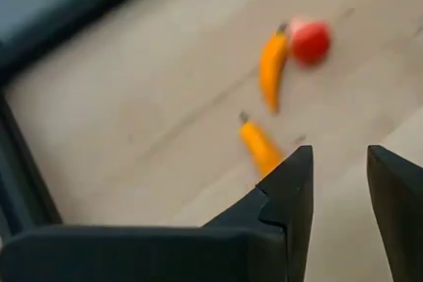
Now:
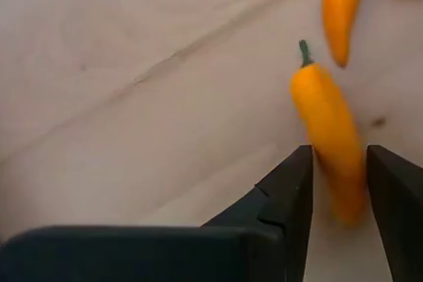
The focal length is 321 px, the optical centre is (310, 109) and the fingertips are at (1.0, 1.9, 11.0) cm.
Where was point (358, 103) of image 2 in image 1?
[286, 132]
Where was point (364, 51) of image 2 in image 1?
[287, 104]
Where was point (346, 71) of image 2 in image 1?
[278, 117]
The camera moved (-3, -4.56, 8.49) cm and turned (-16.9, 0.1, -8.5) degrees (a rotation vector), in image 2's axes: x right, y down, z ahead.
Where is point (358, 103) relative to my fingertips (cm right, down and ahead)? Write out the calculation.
Match in image 1: (286, 132)
Lens distortion: small
Corrected for the turn = (286, 132) rotated by (16.9, -0.1, 8.5) degrees = (289, 32)
Shift in y = 32 - 103 = -71 px
Pixels from centre = 32 - 109 = -77 px
Depth = (focal length * move down - pixels from centre * move ahead) / shift = (321 * (-4.56) - (-77) * 8.49) / (-71) = (-1463.76 - (-653.73)) / (-71) = -810.03 / (-71) = 11.4 cm
Right of the camera = (x - centre x) * depth / focal length = (358 - 310) * 11.4 / 321 = 1.7 cm
Down from the camera = (y - centre y) * depth / focal length = (103 - 109) * 11.4 / 321 = -0.2 cm
Offset = (right, down, depth) - fingertips = (1.7, -0.2, 11.4) - (1.0, 1.9, 11.0) = (0.7, -2.1, 0.4) cm
Between the fingers? no
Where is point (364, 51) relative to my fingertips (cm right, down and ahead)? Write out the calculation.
Match in image 1: (287, 104)
Lens distortion: small
Corrected for the turn = (287, 104) rotated by (16.9, -0.1, 8.5) degrees = (294, 3)
Shift in x = 294 - 364 = -70 px
Pixels from centre = 294 - 310 = -16 px
Depth = (focal length * move right - pixels from centre * move ahead) / shift = (321 * (-3) - (-16) * 8.49) / (-70) = (-963 - (-135.84)) / (-70) = -827.16 / (-70) = 11.8 cm
Right of the camera = (x - centre x) * depth / focal length = (364 - 310) * 11.8 / 321 = 2.0 cm
Down from the camera = (y - centre y) * depth / focal length = (51 - 109) * 11.8 / 321 = -2.1 cm
Offset = (right, down, depth) - fingertips = (2.0, -2.1, 11.8) - (1.0, 1.9, 11.0) = (1.0, -4.0, 0.8) cm
Between the fingers? no
